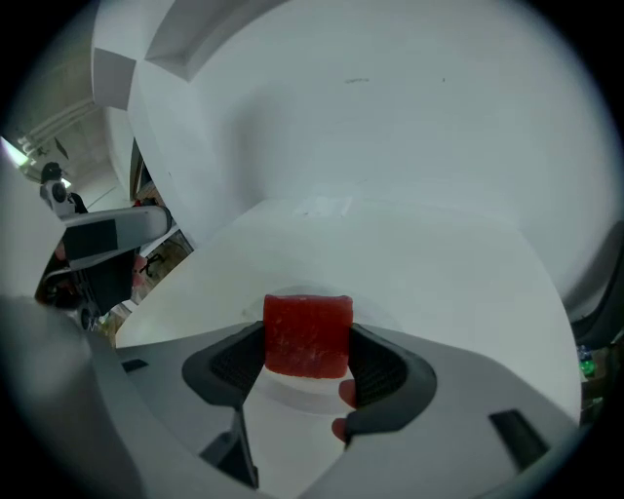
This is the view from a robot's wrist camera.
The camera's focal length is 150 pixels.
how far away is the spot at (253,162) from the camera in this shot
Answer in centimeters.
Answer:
Around 41.6 cm.
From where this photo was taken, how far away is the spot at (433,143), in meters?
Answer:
Roughly 0.200 m.
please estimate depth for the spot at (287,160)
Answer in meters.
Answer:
Close to 0.369 m.
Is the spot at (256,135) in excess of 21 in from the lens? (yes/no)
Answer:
No.
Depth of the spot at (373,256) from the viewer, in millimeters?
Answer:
It's 214 mm away.
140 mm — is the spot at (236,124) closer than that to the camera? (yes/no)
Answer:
No.
